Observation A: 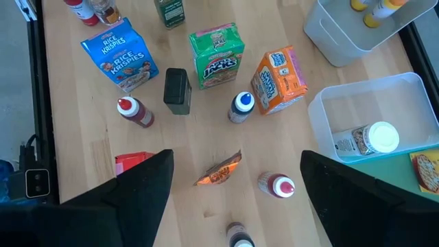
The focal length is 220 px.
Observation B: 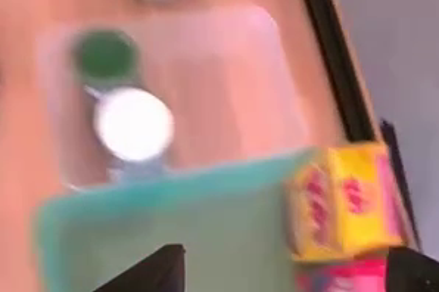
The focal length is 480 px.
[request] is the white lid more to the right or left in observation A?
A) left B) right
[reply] B
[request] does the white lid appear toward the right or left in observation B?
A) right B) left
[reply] B
